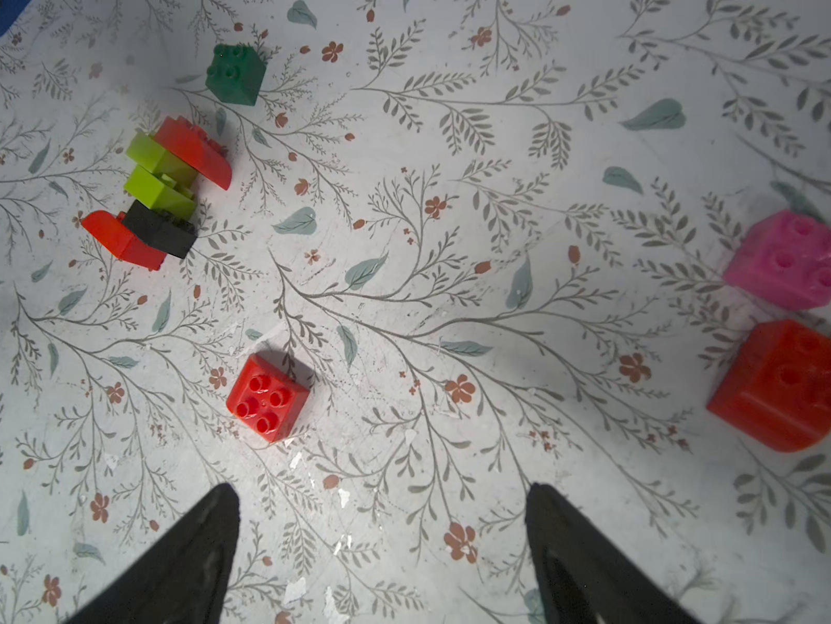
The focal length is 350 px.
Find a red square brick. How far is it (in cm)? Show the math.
Position in the image: (267, 397)
Edges: (237, 378), (295, 420)
Span in pixels = sqrt((295 - 237)^2 + (420 - 378)^2) = 72 px
True span ≈ 4.4 cm
Depth = focal length * true span / span in pixels = 350 * 4.4 / 72 = 21.4 cm
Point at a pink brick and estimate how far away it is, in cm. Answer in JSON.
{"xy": [791, 259], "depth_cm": 15.7}
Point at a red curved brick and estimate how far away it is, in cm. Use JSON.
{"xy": [788, 389], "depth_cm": 15.1}
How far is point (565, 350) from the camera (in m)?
0.193
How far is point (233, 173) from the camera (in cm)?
26.8
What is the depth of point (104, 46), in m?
0.325
